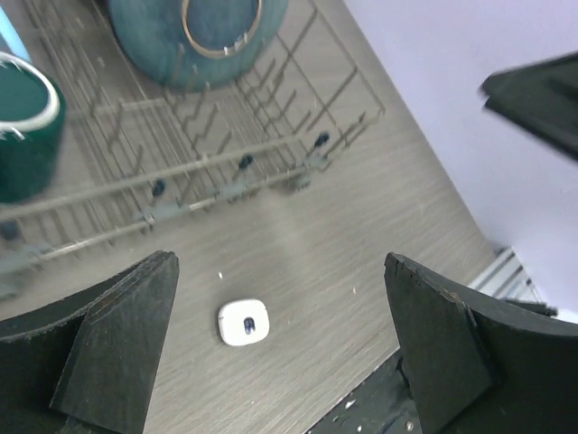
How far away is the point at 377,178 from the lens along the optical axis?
0.582 metres

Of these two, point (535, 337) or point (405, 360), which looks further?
point (405, 360)

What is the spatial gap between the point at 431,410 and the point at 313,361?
0.319 m

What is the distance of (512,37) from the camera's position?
588 mm

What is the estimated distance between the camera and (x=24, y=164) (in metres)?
0.261

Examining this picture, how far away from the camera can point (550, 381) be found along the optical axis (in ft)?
0.192

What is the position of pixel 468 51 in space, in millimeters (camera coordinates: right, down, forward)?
(327, -307, 643)

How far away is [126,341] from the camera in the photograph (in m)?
0.102

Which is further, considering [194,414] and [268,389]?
[268,389]

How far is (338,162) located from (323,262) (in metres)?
0.171

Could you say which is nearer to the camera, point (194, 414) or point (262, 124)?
point (194, 414)

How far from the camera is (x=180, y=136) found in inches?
16.91

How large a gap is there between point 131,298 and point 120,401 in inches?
1.10

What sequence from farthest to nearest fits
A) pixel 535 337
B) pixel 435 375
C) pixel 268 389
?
pixel 268 389
pixel 435 375
pixel 535 337

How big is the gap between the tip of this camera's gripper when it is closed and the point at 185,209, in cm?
18.7

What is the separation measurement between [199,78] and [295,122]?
178 millimetres

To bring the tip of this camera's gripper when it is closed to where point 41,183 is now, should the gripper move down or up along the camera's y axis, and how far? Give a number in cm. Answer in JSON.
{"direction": "up", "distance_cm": 4.8}

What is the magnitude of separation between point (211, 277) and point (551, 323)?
13.46 inches

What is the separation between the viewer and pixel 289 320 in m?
0.410

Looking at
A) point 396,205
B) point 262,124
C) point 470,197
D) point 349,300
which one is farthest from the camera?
point 470,197

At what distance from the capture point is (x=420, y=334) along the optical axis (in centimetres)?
11.2

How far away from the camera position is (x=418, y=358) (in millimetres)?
114

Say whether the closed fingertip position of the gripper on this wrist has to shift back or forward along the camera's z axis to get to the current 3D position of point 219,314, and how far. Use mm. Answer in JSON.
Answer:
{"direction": "forward", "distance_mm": 212}

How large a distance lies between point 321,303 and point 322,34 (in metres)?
0.501

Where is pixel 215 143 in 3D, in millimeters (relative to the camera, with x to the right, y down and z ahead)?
(-95, -96, 451)

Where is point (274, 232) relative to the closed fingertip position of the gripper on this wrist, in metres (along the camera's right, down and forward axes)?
(-0.016, -0.001, 0.295)

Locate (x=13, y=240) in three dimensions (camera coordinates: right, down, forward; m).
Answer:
(-0.240, 0.019, 0.305)
